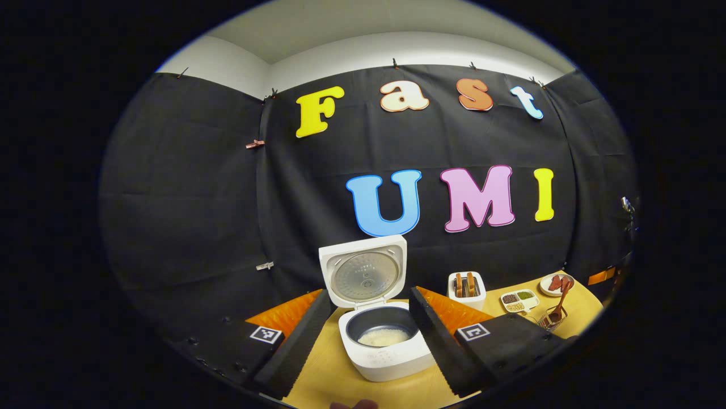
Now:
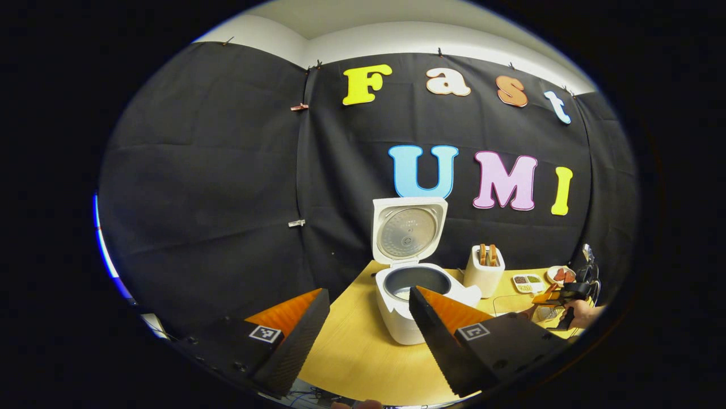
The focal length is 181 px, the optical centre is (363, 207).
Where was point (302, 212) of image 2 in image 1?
[269, 254]
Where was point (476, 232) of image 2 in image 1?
[453, 257]
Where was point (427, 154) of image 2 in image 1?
[388, 183]
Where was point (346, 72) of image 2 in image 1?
[298, 100]
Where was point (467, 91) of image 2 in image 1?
[425, 103]
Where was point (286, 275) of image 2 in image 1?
hidden
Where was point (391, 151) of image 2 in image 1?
[349, 184]
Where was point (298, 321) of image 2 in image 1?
on the gripper
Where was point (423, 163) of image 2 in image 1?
[384, 193]
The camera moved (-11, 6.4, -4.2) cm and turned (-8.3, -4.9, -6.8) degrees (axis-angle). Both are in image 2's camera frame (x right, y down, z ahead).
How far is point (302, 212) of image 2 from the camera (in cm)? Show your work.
Same point in image 1: (269, 254)
Lens distortion: too large to triangulate
Depth by eye ≈ 95.2 cm
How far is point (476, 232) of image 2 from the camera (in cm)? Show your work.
Same point in image 1: (453, 257)
Lens distortion: too large to triangulate
Depth by eye ≈ 75.2 cm
